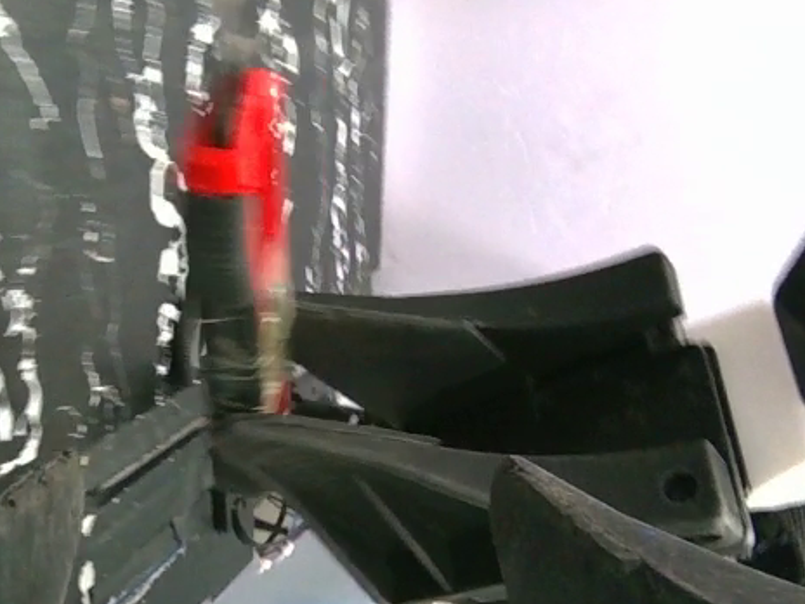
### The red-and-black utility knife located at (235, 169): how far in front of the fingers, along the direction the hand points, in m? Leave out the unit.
0.034

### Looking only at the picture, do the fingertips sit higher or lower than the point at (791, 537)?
higher

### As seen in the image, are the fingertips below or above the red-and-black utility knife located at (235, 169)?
below

